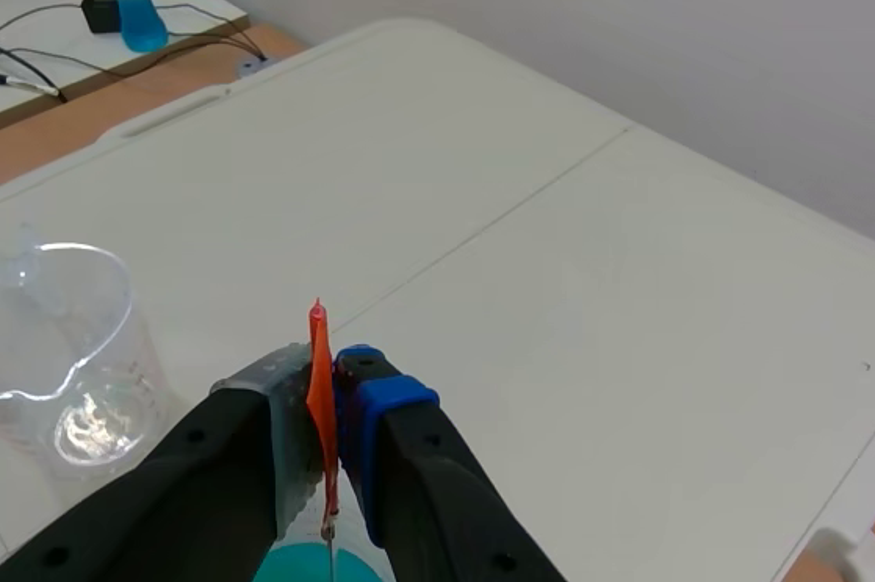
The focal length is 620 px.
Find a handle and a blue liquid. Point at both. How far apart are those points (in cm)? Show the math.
Handle: pixel (182, 107), depth ~ 51.9 cm
Blue liquid: pixel (143, 30), depth ~ 93.5 cm
Difference across the image ~ 35.4 cm
Depth difference = 93.5 - 51.9 = 41.6 cm
Total distance = sqrt(difference across the image**2 + depth difference**2) = sqrt(35.4**2 + 41.6**2) = 54.6 cm
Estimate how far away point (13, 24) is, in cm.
98.6
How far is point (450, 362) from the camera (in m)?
0.37
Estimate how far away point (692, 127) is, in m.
0.59
